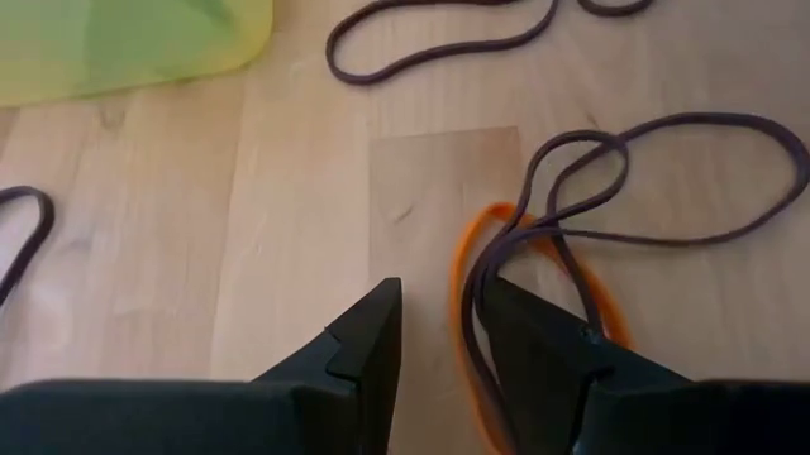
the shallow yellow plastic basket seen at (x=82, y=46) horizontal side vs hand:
left
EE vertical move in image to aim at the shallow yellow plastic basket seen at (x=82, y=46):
up
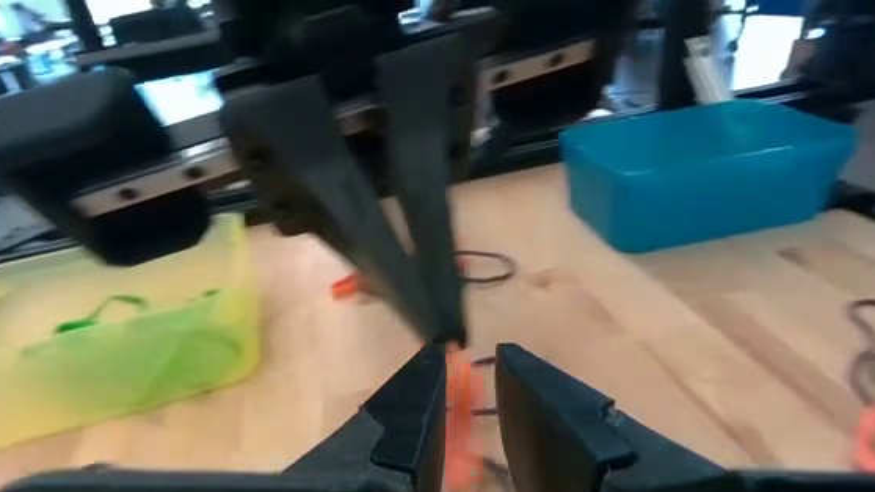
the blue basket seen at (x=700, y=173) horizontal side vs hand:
right
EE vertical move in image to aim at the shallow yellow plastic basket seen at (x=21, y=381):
down
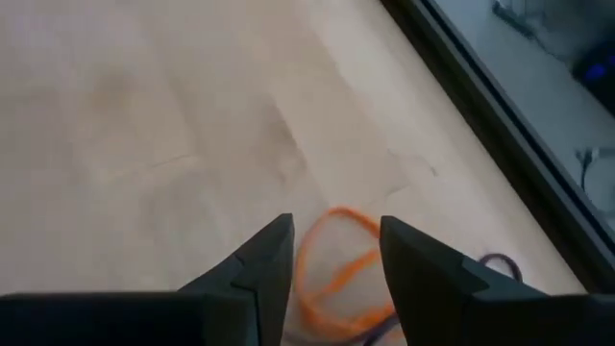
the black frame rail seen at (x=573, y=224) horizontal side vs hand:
right
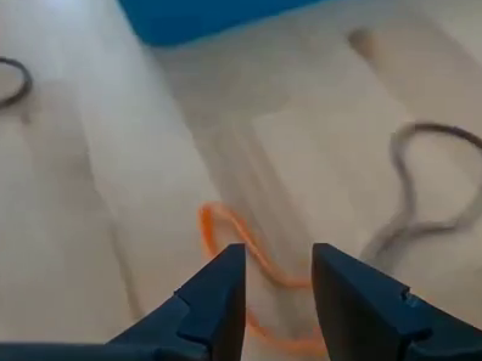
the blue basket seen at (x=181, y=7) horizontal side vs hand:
left
